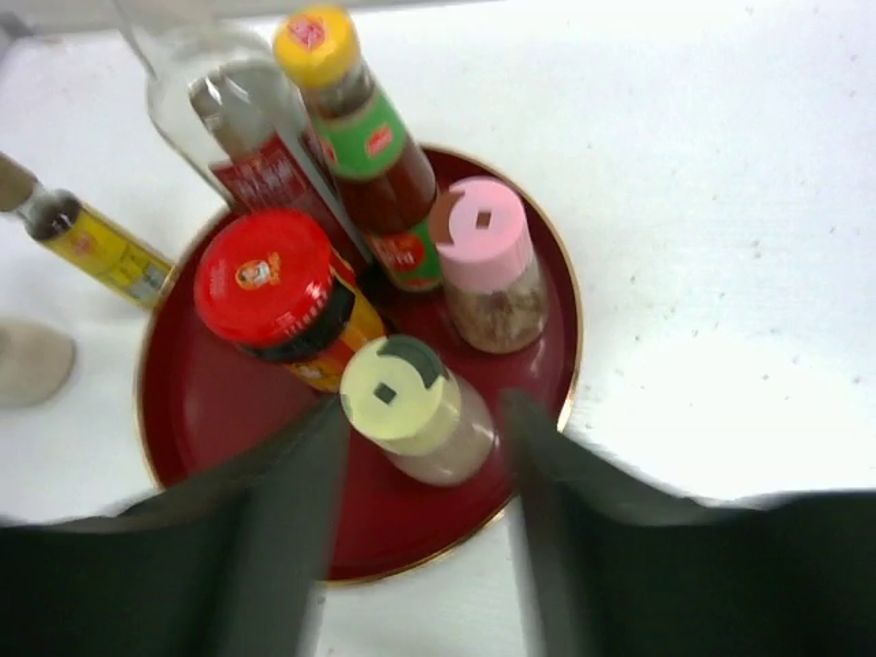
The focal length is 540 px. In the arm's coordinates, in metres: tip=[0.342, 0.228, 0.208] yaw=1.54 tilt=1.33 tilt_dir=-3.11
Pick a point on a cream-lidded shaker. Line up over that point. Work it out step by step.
Cream-lidded shaker: pixel (37, 355)
Where the gripper would land: (512, 501)
Offset right in the picture ≈ -0.334 m
Offset up in the picture ≈ 0.112 m
Picture right, in the arm's axes = (cos(yaw), sin(yaw)) = (cos(1.54), sin(1.54)) = (0.031, 1.000)
Picture up, in the arm's axes = (-sin(yaw), cos(yaw)) = (-1.000, 0.031)
Move = offset right × picture right + offset up × picture up = -0.334 × (0.031, 1.000) + 0.112 × (-1.000, 0.031) = (-0.122, -0.331) m
Target = tip + move = (0.342, 0.228) + (-0.122, -0.331) = (0.220, -0.103) m
Length of the move = √((-0.122)² + (-0.331)²) = 0.353 m
Lined up before the move (within 0.02 m)? 0.353 ≥ 0.02, so no
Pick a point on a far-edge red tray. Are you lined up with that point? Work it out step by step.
Far-edge red tray: pixel (208, 400)
Where the gripper would land: (512, 501)
Offset right in the picture ≈ -0.206 m
Offset up in the picture ≈ 0.077 m
Picture right, in the arm's axes = (cos(yaw), sin(yaw)) = (cos(1.54), sin(1.54)) = (0.031, 1.000)
Picture up, in the arm's axes = (-sin(yaw), cos(yaw)) = (-1.000, 0.031)
Move = offset right × picture right + offset up × picture up = -0.206 × (0.031, 1.000) + 0.077 × (-1.000, 0.031) = (-0.083, -0.204) m
Target = tip + move = (0.342, 0.228) + (-0.083, -0.204) = (0.259, 0.024) m
Length of the move = √((-0.083)² + (-0.204)²) = 0.220 m
Lined up (within 0.02 m)? 0.220 ≥ 0.02, so no
